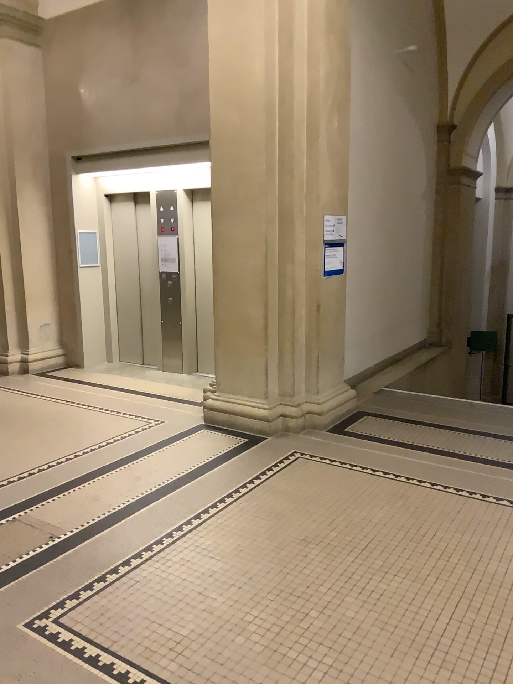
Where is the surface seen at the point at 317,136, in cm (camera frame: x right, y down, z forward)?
(51, -163, 467)

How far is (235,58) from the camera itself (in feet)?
14.7

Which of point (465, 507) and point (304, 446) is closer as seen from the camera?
point (465, 507)

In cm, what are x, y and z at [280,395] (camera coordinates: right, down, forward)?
(22, 52, 487)

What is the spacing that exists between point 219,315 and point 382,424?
170 centimetres

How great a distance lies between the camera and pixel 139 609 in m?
2.50

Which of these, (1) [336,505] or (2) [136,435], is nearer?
(1) [336,505]

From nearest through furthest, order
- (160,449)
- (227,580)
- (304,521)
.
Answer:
(227,580) → (304,521) → (160,449)

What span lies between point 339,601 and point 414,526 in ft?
2.72

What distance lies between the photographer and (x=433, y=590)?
2602mm

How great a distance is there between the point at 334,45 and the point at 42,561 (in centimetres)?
433

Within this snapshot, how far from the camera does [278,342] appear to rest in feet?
15.8

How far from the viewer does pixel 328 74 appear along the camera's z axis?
15.3ft

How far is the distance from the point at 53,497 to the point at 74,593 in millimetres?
1076

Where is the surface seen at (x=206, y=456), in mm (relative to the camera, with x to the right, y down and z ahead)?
(-374, 922, 4273)

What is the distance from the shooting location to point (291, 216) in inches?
185

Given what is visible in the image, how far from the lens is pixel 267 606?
98.9 inches

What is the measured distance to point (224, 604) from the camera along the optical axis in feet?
8.30

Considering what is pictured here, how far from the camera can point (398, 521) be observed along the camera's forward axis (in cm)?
325

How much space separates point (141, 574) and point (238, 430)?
2.17m

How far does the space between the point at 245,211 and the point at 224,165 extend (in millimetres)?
420

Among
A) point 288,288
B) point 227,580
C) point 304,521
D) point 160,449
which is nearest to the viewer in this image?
point 227,580
